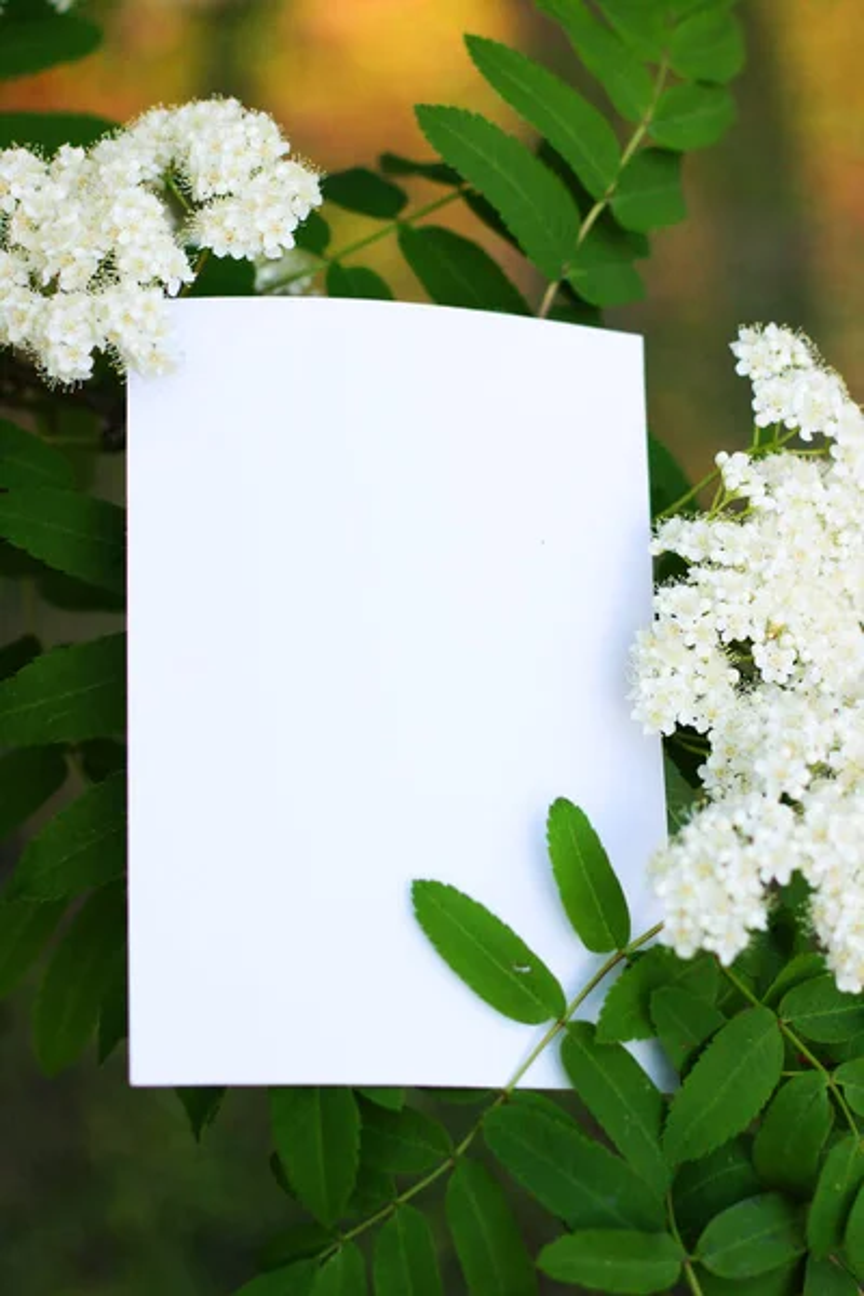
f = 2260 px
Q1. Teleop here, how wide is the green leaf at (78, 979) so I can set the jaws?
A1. Close to 1.7 centimetres.

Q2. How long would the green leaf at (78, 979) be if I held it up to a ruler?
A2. Probably 5.5 centimetres.

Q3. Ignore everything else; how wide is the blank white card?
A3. About 12.7 centimetres.

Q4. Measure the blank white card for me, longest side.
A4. Somewhere around 18.5 centimetres.

